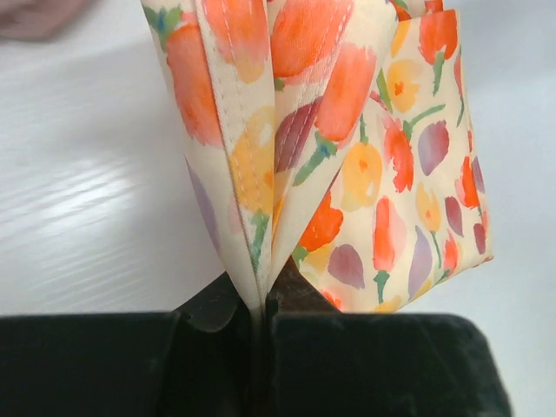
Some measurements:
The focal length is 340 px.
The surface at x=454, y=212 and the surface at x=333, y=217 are ten centimetres apart.
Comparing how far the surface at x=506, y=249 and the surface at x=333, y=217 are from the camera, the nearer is the surface at x=333, y=217.
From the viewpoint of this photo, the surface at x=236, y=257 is eight centimetres away.
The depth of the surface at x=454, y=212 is twenty centimetres.
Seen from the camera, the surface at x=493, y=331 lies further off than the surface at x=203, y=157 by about nineteen centimetres.
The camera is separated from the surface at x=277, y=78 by eight centimetres.
